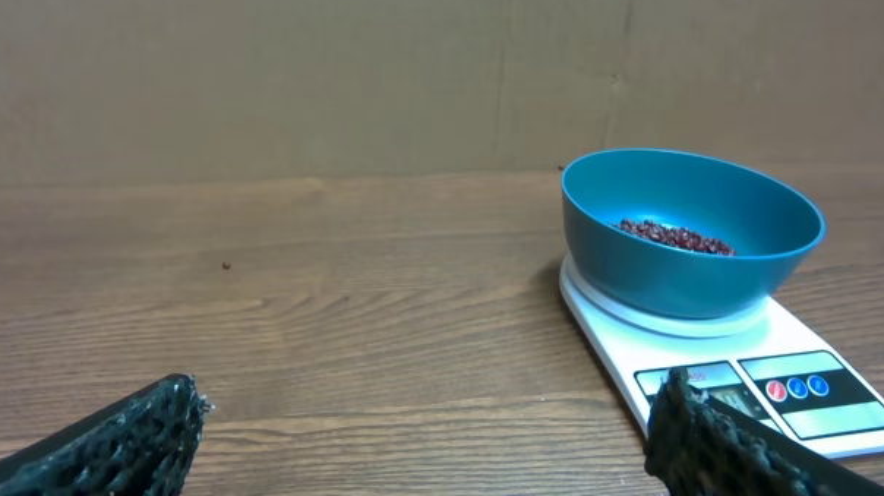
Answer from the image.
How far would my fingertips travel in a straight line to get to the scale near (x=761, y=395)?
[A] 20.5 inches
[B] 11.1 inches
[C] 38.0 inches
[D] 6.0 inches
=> [B] 11.1 inches
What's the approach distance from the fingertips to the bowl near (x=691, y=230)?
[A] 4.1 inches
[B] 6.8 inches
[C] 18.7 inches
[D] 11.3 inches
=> [D] 11.3 inches
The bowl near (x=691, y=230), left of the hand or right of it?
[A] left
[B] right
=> [B] right
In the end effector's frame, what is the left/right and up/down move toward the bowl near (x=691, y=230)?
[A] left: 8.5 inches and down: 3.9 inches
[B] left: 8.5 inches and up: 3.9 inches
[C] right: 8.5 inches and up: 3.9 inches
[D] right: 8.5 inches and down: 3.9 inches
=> [D] right: 8.5 inches and down: 3.9 inches
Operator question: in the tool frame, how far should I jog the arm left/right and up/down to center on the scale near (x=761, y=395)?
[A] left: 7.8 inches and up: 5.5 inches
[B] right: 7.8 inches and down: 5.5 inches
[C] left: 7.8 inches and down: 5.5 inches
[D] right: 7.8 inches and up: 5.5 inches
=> [B] right: 7.8 inches and down: 5.5 inches
